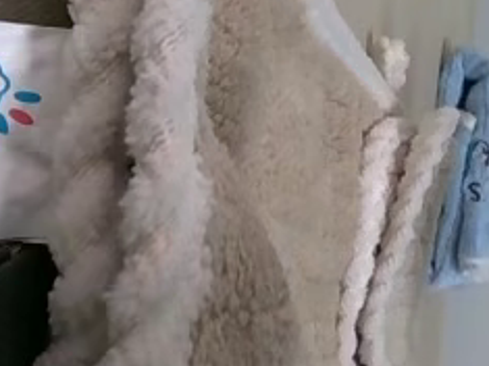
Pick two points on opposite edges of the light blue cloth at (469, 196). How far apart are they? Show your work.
Physical span ≈ 15.1 cm
Opposite edges: (466, 283), (476, 52)
Apparent span = √((476 - 466)² + (283 - 52)²) = 231 px
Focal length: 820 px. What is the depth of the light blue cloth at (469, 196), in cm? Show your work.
Distance from the camera = focal length × physical span / apparent span = 820 × 15.1 / 231 = 53.6 cm
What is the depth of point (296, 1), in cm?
15.4
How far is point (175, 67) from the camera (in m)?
0.086
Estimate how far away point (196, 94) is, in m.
0.089
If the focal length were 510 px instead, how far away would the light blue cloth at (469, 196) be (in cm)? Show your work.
Distance from the camera = focal length × physical span / apparent span = 510 × 15.1 / 231 = 33.3 cm
